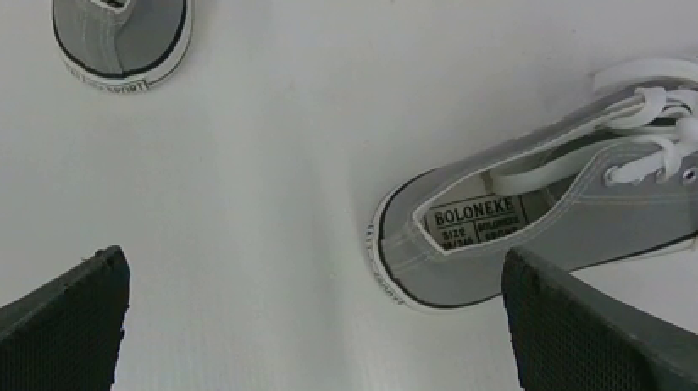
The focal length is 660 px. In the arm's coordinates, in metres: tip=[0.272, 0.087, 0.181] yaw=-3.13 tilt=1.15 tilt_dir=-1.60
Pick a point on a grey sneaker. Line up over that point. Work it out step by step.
Grey sneaker: pixel (686, 144)
Spot straight below the gripper: (286, 316)
Error right in the picture ≈ 0.166 m
Error up in the picture ≈ 0.065 m
Picture right, in the arm's axes = (cos(yaw), sin(yaw)) = (cos(-3.13), sin(-3.13)) = (-1.000, -0.012)
Picture up, in the arm's axes = (-sin(yaw), cos(yaw)) = (0.012, -1.000)
Move = error right × picture right + error up × picture up = 0.166 × (-1.000, -0.012) + 0.065 × (0.012, -1.000) = (-0.165, -0.067) m
Target = tip + move = (0.272, 0.087) + (-0.165, -0.067) = (0.107, 0.020) m
Distance to move = √((-0.165)² + (-0.067)²) = 0.178 m
Lined up to begin with (within 0.02 m)? 0.178 ≥ 0.02, so no
